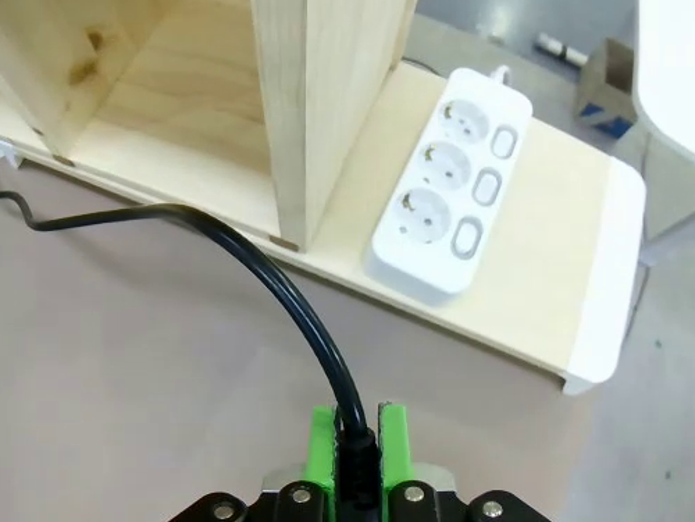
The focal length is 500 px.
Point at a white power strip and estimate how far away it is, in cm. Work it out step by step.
Location: (432, 233)
Endpoints: (408, 165), (500, 204)
Size in the image = √((500 − 408)² + (204 − 165)²) = 100 px
Real size ≈ 6.7 cm
Depth = focal length × real size ÷ size in the image = 500 × 6.7 ÷ 100 = 33.5 cm
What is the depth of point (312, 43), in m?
0.15
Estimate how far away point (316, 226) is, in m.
0.33
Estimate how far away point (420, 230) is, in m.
0.32
